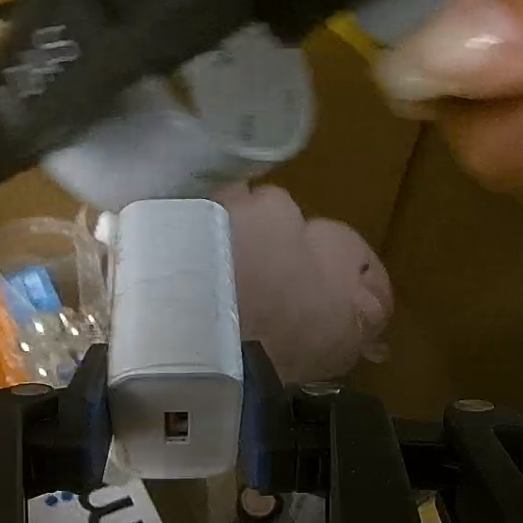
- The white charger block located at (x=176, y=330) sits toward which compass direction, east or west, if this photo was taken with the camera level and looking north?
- west
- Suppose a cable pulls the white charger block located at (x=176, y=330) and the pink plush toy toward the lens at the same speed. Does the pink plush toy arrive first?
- no
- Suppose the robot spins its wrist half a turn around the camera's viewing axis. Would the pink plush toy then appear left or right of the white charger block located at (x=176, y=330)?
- left
